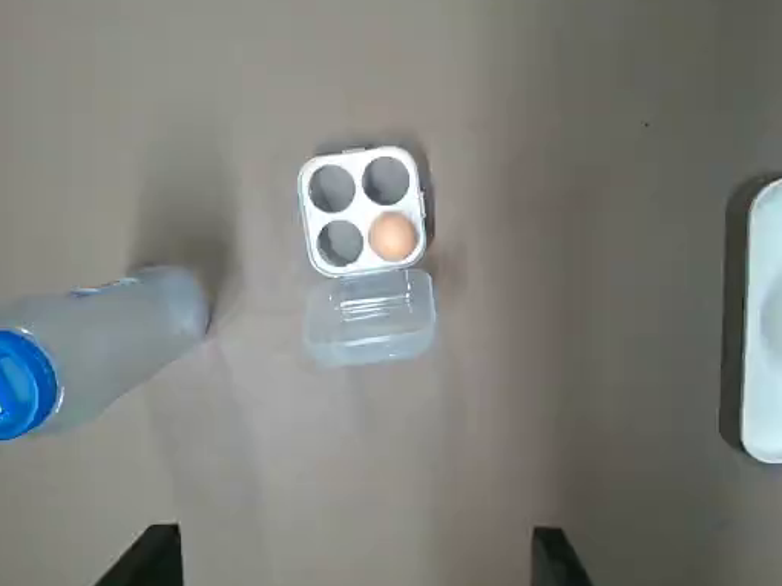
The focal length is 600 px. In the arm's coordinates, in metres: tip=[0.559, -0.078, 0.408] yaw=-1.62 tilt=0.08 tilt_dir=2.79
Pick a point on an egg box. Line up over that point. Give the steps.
Egg box: pixel (370, 315)
Going straight down, the gripper lands at: (396, 334)
Gap right in the image ≈ -0.027 m
Gap up in the image ≈ -0.001 m
Image right, in the arm's axes = (cos(yaw), sin(yaw)) = (cos(-1.62), sin(-1.62)) = (-0.049, -0.999)
Image up, in the arm's axes = (-sin(yaw), cos(yaw)) = (0.999, -0.049)
Move = gap right × image right + gap up × image up = -0.027 × (-0.049, -0.999) + (-0.001) × (0.999, -0.049) = (0.000, 0.027) m
New position = tip + move = (0.559, -0.078) + (0.000, 0.027) = (0.559, -0.051) m
Length of the move = √(0.000² + 0.027²) = 0.027 m
Already lined up (within 0.02 m)? 0.027 ≥ 0.02, so no
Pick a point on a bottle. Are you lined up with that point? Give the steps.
Bottle: pixel (46, 361)
Going straight down, the gripper lands at: (396, 334)
Gap right in the image ≈ -0.197 m
Gap up in the image ≈ 0.004 m
Image right, in the arm's axes = (cos(yaw), sin(yaw)) = (cos(-1.62), sin(-1.62)) = (-0.049, -0.999)
Image up, in the arm's axes = (-sin(yaw), cos(yaw)) = (0.999, -0.049)
Move = gap right × image right + gap up × image up = -0.197 × (-0.049, -0.999) + 0.004 × (0.999, -0.049) = (0.014, 0.197) m
New position = tip + move = (0.559, -0.078) + (0.014, 0.197) = (0.573, 0.119) m
Length of the move = √(0.014² + 0.197²) = 0.197 m
Lined up (within 0.02 m)? 0.197 ≥ 0.02, so no
